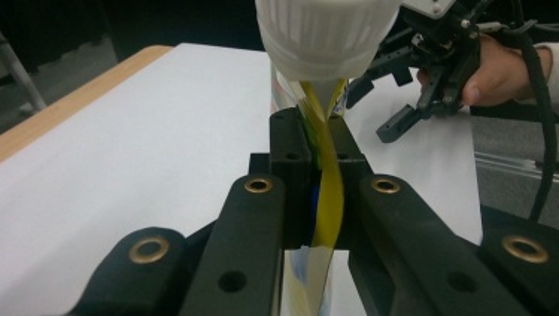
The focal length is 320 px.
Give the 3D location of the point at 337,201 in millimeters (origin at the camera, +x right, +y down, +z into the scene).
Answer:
(15, 11, 81)

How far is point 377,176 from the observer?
8.1 cm

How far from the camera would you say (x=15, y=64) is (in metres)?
1.55

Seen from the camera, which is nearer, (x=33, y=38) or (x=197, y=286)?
(x=197, y=286)

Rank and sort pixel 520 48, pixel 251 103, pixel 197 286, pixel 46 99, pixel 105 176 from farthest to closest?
pixel 46 99, pixel 251 103, pixel 105 176, pixel 520 48, pixel 197 286

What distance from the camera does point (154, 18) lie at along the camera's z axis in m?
1.29

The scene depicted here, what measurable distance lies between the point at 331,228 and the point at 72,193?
1.118ft

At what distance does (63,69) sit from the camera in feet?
7.15

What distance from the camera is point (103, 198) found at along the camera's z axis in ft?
1.07

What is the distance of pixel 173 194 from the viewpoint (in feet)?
1.07

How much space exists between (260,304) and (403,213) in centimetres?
3.6

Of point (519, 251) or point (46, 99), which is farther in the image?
point (46, 99)

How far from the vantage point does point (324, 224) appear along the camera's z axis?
0.08 metres

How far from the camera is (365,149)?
0.36 meters

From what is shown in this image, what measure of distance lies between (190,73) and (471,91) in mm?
409

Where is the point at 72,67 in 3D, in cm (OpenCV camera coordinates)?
(-140.7, -61.4, 218.7)

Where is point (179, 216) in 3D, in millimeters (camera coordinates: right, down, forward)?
(-93, 55, 305)

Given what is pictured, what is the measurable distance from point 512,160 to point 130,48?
1.71 m

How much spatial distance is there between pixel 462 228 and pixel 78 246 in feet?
1.10

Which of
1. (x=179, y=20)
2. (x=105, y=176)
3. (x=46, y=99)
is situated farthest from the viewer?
(x=46, y=99)

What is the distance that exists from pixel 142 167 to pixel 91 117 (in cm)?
15.1

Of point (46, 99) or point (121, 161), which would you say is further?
point (46, 99)

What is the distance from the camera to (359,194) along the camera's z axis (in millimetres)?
76
